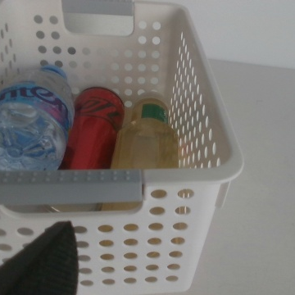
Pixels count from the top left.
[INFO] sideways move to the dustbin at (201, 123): right by 0.01 m
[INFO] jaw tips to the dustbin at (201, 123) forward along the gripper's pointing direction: 0.16 m
